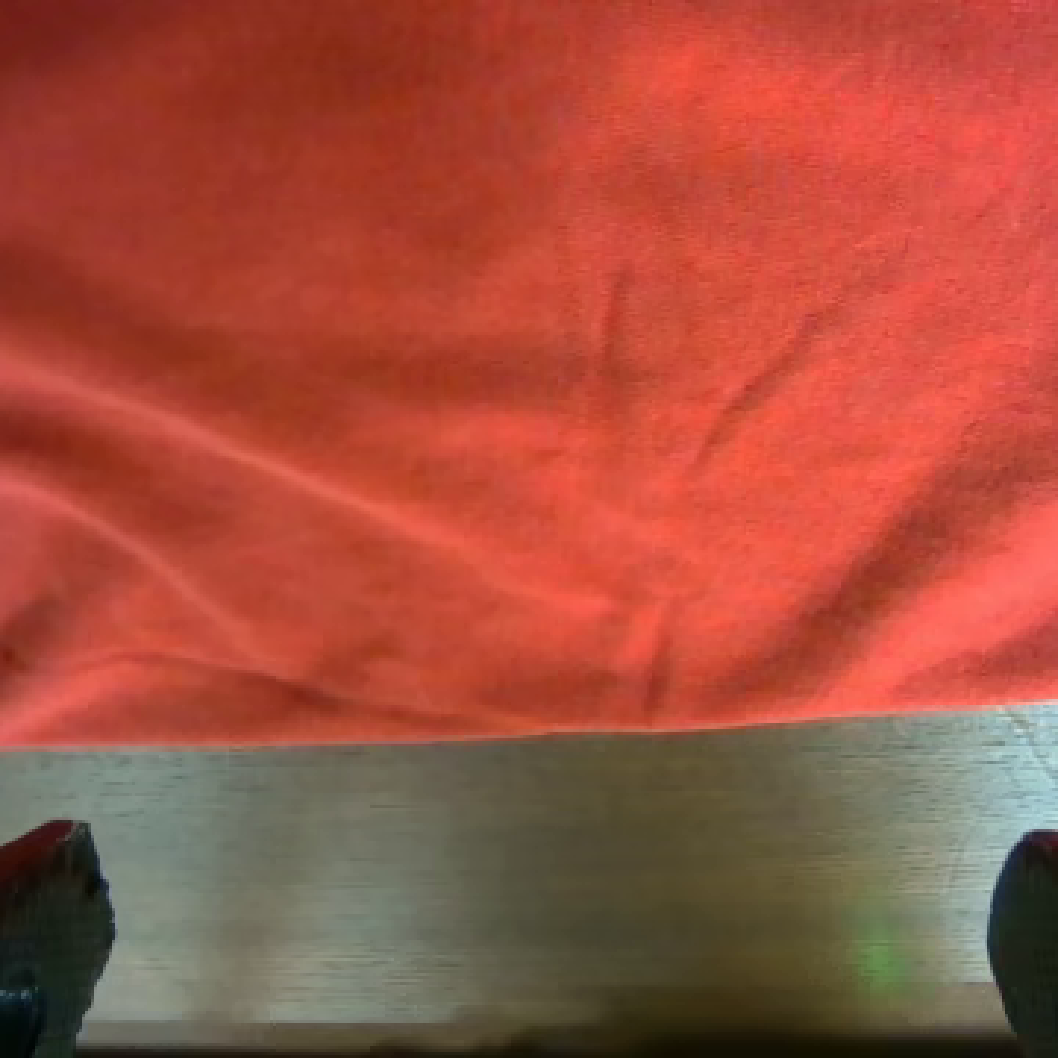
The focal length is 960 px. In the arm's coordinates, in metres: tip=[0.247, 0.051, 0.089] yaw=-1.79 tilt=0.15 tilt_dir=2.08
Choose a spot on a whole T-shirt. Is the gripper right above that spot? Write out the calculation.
Whole T-shirt: pixel (280, 371)
Where the gripper would land: (613, 446)
Offset right in the image ≈ -0.063 m
Offset up in the image ≈ 0.012 m
Image right, in the arm's axes = (cos(yaw), sin(yaw)) = (cos(-1.79), sin(-1.79)) = (-0.217, -0.976)
Image up, in the arm's axes = (-sin(yaw), cos(yaw)) = (0.976, -0.217)
Move = offset right × image right + offset up × image up = -0.063 × (-0.217, -0.976) + 0.012 × (0.976, -0.217) = (0.025, 0.059) m
Goal = tip + move = (0.247, 0.051) + (0.025, 0.059) = (0.272, 0.110) m
Distance to move = √(0.025² + 0.059²) = 0.064 m
Lined up (within 0.02 m)? 0.064 ≥ 0.02, so no
